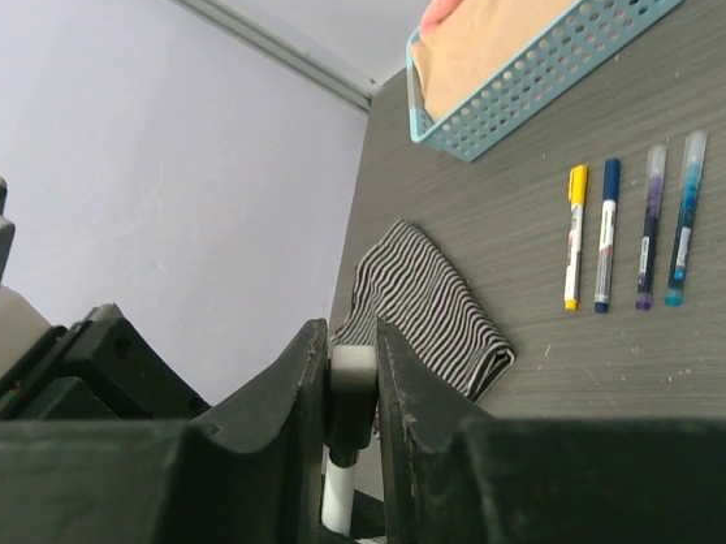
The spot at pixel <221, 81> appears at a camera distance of 84 cm.
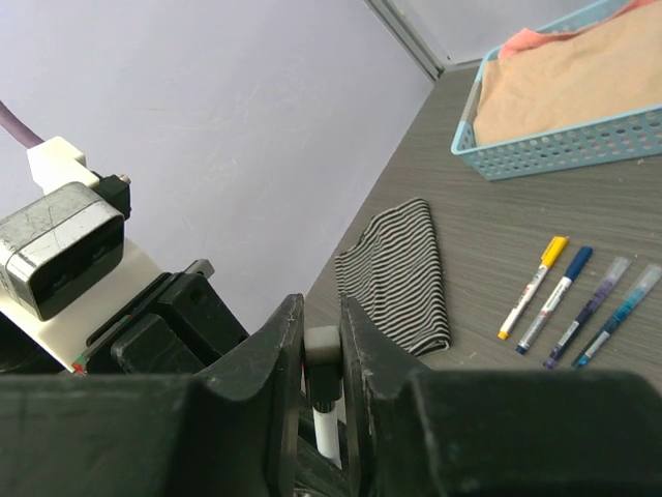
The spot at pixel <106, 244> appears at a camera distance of 16 cm.
